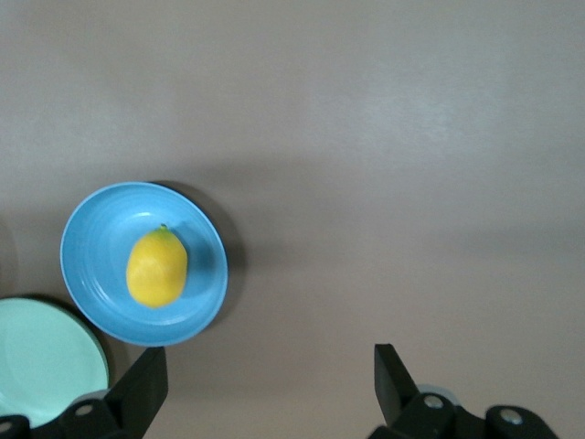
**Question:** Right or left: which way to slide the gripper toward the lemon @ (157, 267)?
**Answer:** Left, as far as I can tell.

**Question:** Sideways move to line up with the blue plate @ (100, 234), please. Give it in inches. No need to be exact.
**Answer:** It comes to 8 inches to the left.

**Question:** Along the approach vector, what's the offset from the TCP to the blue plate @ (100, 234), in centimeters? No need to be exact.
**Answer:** Still 25 centimeters.

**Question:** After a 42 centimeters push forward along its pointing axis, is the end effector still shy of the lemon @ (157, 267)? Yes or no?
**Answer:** no

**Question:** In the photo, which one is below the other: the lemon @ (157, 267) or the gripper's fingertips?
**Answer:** In the photo, the gripper's fingertips are below the lemon @ (157, 267).

